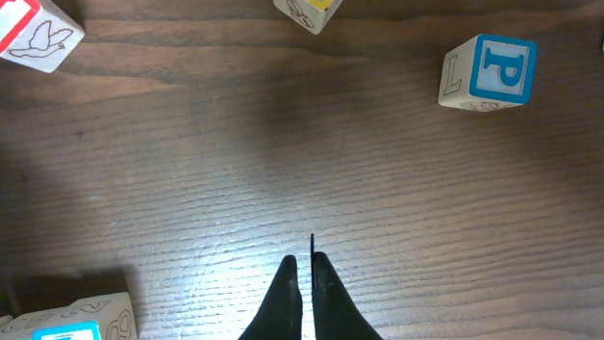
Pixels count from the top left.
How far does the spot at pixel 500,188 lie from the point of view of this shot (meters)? 0.180 m
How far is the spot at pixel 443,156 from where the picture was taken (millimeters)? 178 mm
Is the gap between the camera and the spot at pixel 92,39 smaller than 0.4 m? yes
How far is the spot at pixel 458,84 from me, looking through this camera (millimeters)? 155 mm
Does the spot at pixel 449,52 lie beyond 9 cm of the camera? yes
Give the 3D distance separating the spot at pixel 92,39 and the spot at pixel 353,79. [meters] 0.142 m
